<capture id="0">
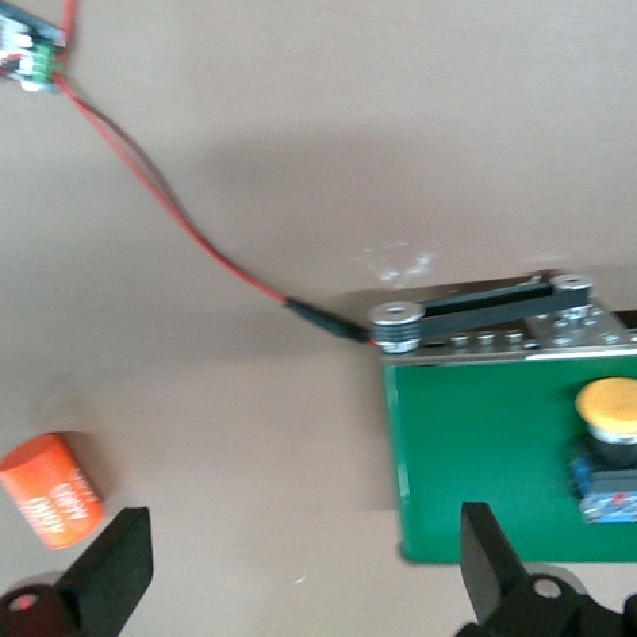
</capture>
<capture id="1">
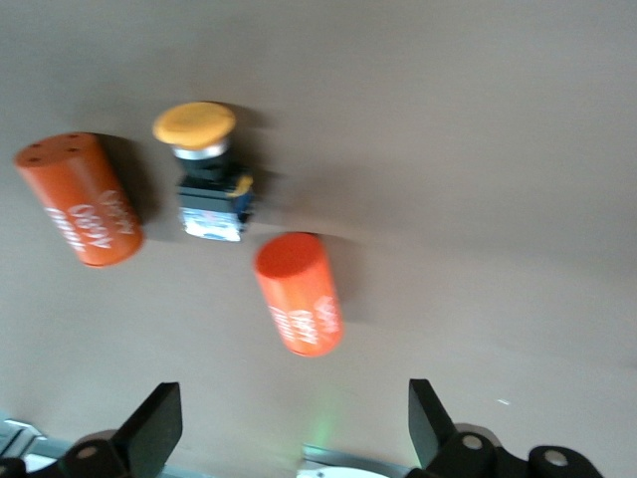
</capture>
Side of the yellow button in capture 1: left.
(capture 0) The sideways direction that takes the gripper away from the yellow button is left.
